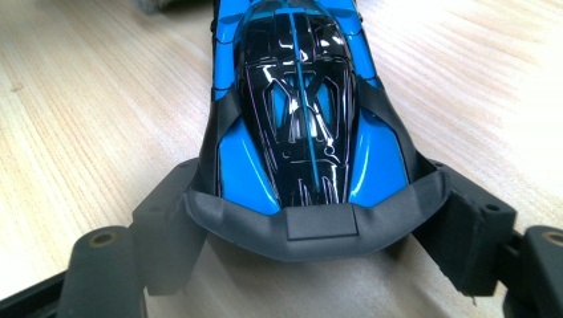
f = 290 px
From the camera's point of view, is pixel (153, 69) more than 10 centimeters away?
yes
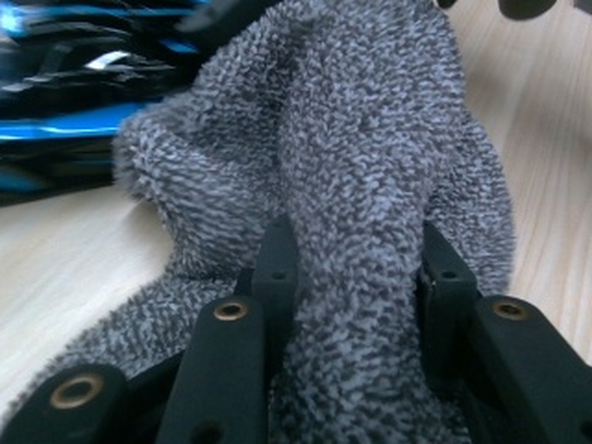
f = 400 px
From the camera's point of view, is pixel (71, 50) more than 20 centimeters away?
no
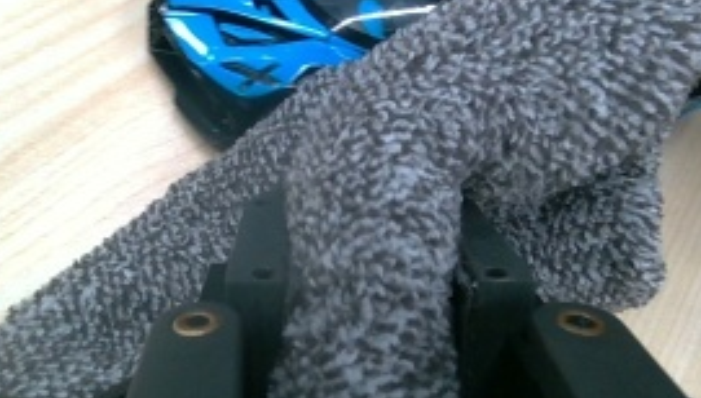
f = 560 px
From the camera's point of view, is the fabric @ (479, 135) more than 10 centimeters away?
no
